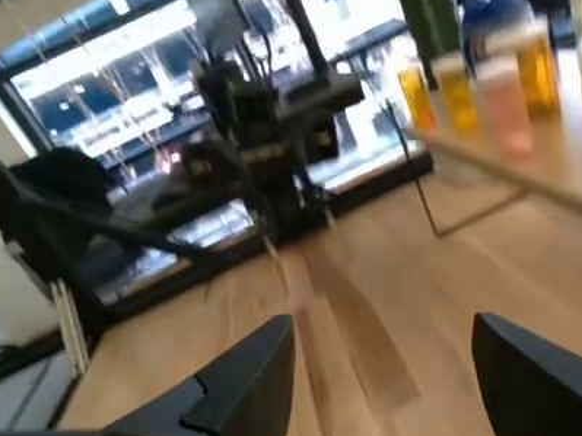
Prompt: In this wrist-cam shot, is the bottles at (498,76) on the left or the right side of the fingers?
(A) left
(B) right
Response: B

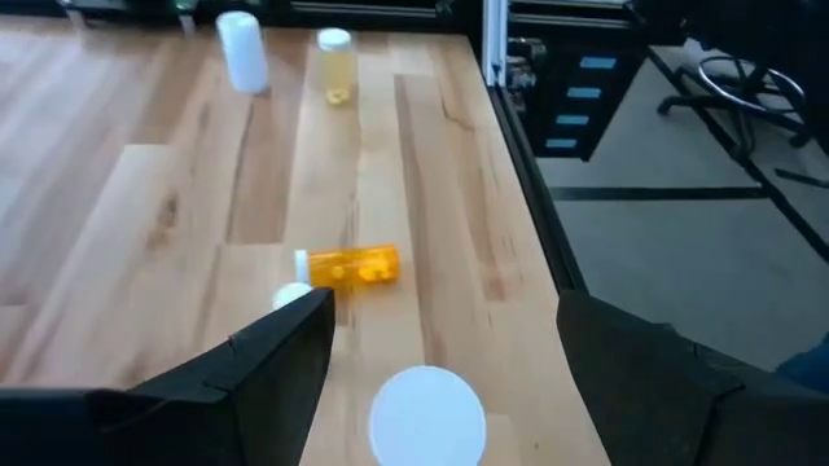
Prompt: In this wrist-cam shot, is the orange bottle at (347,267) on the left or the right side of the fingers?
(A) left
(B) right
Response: A

